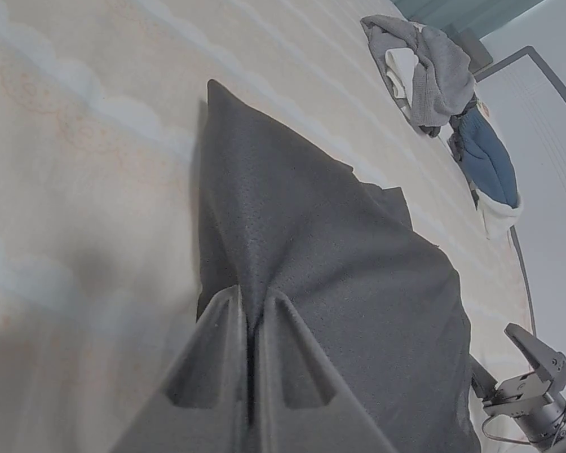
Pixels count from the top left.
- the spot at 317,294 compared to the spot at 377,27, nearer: spot at 317,294
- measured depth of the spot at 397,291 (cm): 20.9
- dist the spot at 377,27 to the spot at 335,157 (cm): 36.7
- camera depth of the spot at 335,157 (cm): 21.6
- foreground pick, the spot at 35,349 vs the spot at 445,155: spot at 35,349
